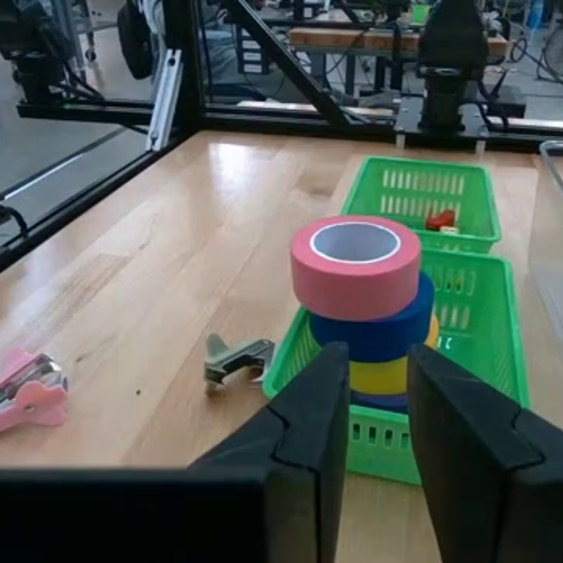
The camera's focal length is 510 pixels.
Using only one horizontal arrow key, which one, left or right, walks a crosshair from the pink stapler onto the tape?
A. left B. right
Answer: B. right
Which object has less sideways clearance from the picture's right border, the pink stapler or the tape?
A. the pink stapler B. the tape
Answer: B. the tape
If this photo were rotated 360 degrees, which side would the green basket seen at x=473, y=276 be on, left or right?
A. right B. left
Answer: A. right
Would it be wrong to say the part of the green basket seen at x=473, y=276 is in the left half of the picture?
A. yes B. no
Answer: A. yes
Reading the picture downward from its upper edge, which comes last, the tape or the pink stapler?
A. the pink stapler B. the tape
Answer: A. the pink stapler
